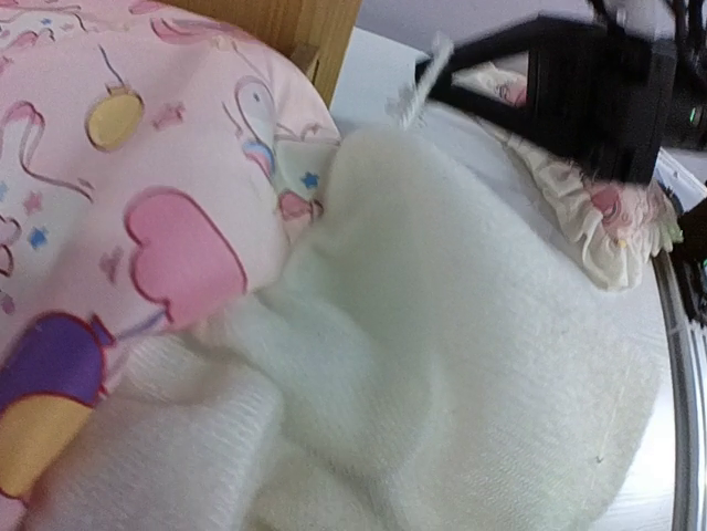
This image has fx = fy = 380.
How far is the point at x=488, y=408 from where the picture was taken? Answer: I'd say 7.6 centimeters.
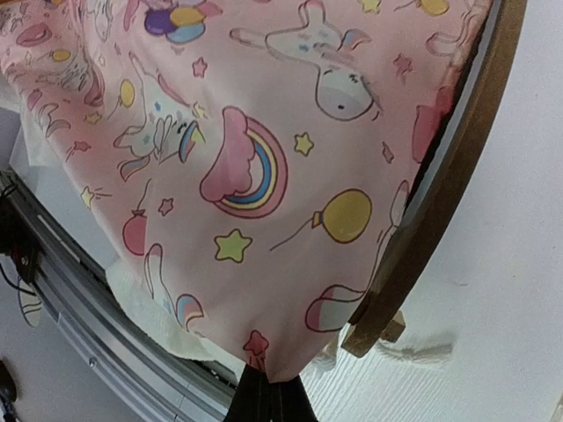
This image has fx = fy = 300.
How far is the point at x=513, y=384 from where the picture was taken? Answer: I'd say 15.3 centimeters.
